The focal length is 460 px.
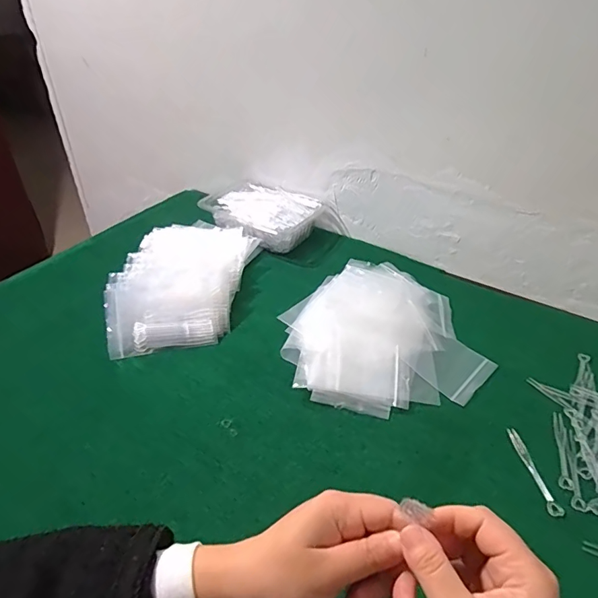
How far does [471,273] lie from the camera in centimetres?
65.1

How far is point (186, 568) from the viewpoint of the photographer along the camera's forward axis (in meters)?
0.275

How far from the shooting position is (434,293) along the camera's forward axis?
605 mm

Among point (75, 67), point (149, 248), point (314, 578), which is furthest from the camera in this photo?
point (75, 67)

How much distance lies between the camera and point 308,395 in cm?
47.4

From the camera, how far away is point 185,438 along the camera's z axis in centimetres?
43.8

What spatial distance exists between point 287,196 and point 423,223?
21.9 cm

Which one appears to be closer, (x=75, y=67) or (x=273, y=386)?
(x=273, y=386)

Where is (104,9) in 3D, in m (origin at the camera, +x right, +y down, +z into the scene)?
(-0.349, -0.518, 0.822)

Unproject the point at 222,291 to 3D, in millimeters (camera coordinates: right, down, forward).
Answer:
(-96, -9, 575)

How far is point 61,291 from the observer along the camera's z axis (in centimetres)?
58.4

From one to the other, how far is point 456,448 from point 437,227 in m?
0.328

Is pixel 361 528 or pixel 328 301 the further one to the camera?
pixel 328 301

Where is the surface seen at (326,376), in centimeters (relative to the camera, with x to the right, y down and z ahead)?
(2.9, 8.1, 48.1)

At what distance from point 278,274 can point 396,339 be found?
0.210 meters

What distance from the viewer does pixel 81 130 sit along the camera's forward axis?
3.122ft

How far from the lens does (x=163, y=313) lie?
539 millimetres

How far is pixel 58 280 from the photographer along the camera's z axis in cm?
60.2

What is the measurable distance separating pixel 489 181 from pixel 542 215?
2.98 inches

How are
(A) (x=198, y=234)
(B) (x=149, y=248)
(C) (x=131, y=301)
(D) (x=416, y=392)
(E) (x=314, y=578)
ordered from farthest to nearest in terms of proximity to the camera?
(A) (x=198, y=234), (B) (x=149, y=248), (C) (x=131, y=301), (D) (x=416, y=392), (E) (x=314, y=578)

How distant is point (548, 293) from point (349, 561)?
0.481 metres

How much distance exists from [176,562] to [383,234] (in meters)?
0.534

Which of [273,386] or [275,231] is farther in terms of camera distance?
[275,231]
